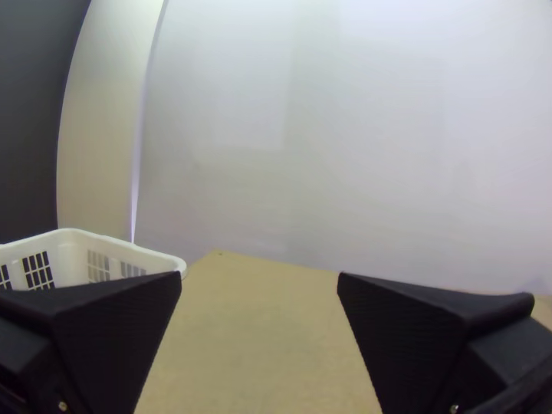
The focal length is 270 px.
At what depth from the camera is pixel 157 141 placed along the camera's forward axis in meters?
0.740

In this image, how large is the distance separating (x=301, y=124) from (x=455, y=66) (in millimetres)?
482

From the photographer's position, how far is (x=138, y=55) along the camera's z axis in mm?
710

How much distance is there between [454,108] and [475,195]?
0.238 meters

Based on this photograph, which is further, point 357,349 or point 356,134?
point 356,134

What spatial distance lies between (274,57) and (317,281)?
56.9cm

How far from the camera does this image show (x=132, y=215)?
80.3 cm

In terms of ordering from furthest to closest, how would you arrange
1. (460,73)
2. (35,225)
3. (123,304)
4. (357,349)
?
(35,225), (460,73), (357,349), (123,304)

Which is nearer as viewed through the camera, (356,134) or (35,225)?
(356,134)

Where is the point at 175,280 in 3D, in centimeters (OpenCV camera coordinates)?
(-3.9, 2.8, 9.4)

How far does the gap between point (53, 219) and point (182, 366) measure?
4.024 ft

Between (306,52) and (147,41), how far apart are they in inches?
21.41

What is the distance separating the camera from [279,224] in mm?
697

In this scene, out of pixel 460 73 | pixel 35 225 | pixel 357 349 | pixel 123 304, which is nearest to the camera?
pixel 123 304

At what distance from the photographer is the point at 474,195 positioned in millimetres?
573

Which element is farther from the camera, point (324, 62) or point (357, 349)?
point (324, 62)

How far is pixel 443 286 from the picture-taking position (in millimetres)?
620

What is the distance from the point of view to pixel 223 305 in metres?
0.319

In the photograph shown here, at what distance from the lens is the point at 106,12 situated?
0.711 metres

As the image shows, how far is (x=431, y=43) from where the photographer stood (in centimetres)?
52.9

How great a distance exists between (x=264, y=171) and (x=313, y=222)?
0.598ft

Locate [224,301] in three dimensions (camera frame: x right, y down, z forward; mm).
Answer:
(-67, 125, 328)

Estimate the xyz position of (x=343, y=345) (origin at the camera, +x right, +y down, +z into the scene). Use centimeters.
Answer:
(7.9, 15.7, 26.7)
